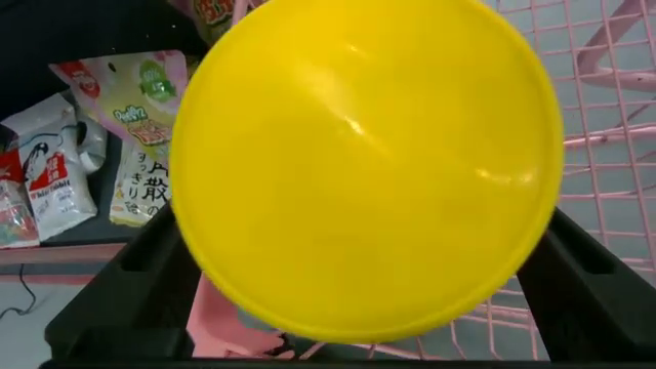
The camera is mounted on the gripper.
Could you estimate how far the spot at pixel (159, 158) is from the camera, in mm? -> Close to 391 mm.
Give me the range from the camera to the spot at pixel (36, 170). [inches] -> 21.7 in.
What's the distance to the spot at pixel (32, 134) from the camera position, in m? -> The spot at pixel (32, 134) sits about 0.570 m away.
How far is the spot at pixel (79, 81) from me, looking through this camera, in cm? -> About 32.9 cm from the camera.
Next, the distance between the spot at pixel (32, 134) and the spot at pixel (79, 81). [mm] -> Best guess: 347 mm.
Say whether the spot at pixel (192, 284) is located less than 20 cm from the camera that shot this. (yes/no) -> Yes
